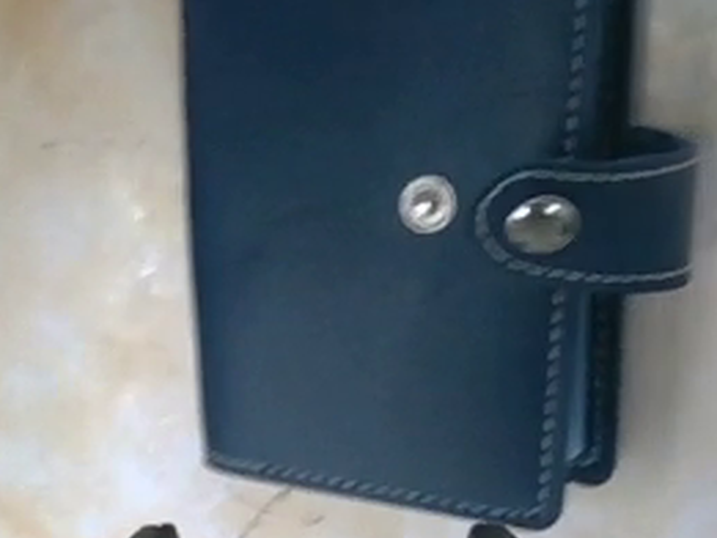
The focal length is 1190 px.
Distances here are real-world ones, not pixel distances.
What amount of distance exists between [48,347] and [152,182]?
0.046m

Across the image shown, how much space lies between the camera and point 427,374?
19.8 centimetres

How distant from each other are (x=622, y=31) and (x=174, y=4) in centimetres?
8.6

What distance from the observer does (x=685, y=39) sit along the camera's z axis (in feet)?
0.636

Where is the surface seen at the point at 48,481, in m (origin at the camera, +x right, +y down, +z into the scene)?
(-0.069, 0.047, 0.259)

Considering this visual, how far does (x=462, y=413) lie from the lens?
0.197 metres

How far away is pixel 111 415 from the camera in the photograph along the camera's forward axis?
25.0 cm

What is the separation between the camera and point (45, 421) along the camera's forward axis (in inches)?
10.10

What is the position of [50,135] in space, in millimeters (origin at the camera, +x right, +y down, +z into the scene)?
(-62, -26, 241)

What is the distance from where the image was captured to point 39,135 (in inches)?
9.55

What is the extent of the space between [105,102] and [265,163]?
0.047 metres

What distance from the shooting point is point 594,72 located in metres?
0.180

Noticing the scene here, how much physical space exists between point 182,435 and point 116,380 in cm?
1.8

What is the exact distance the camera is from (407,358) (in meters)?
0.200

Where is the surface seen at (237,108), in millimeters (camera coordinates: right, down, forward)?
(-21, -27, 206)

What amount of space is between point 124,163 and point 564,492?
10.7 cm

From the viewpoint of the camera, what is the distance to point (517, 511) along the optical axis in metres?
0.196
